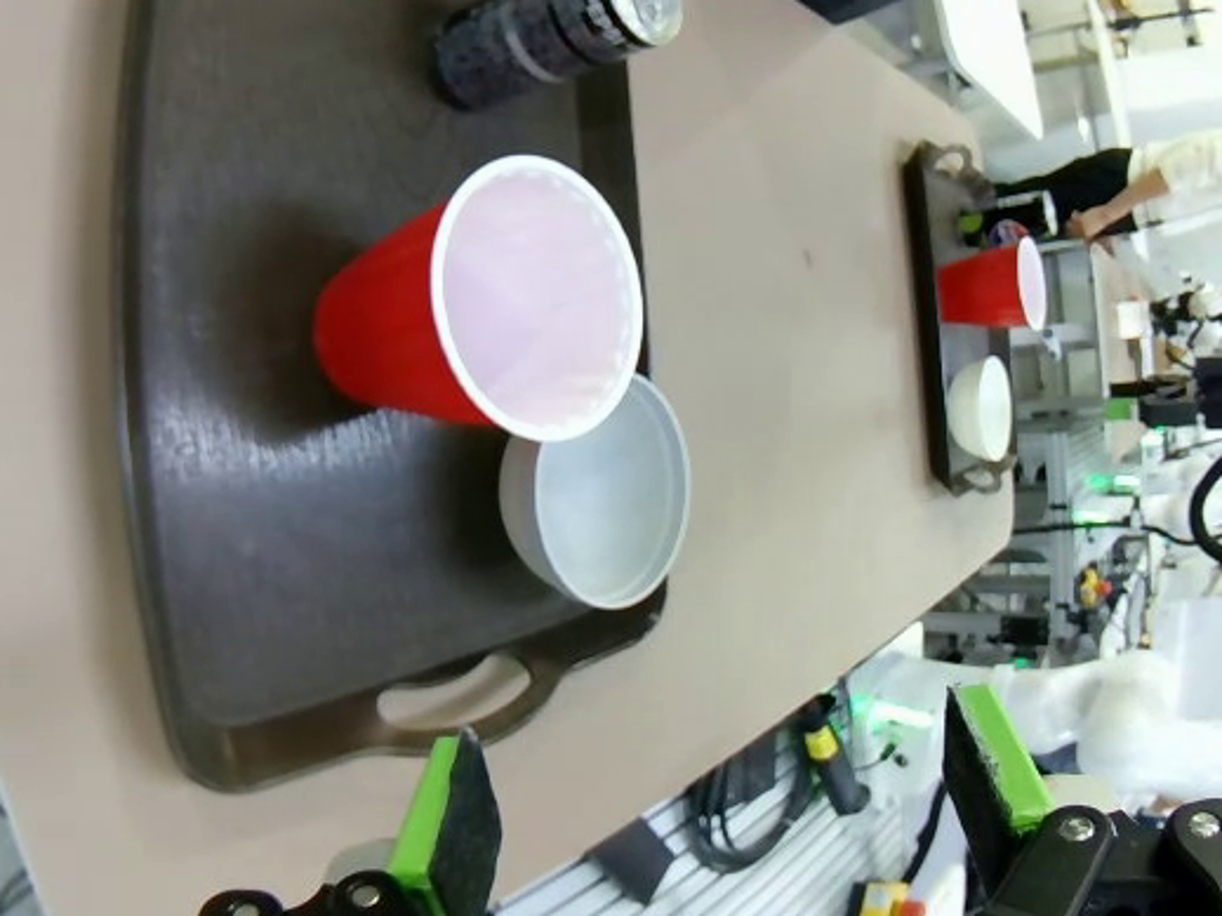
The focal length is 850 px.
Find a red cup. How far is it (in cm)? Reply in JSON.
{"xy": [483, 323], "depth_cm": 34.9}
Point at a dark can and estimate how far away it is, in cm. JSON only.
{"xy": [554, 27], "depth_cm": 36.6}
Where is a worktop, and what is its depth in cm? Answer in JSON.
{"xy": [797, 314], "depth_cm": 68.3}
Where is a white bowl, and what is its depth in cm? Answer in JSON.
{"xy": [601, 495], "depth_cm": 44.7}
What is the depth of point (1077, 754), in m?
0.930
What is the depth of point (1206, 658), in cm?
221.6
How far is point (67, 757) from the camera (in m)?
0.243
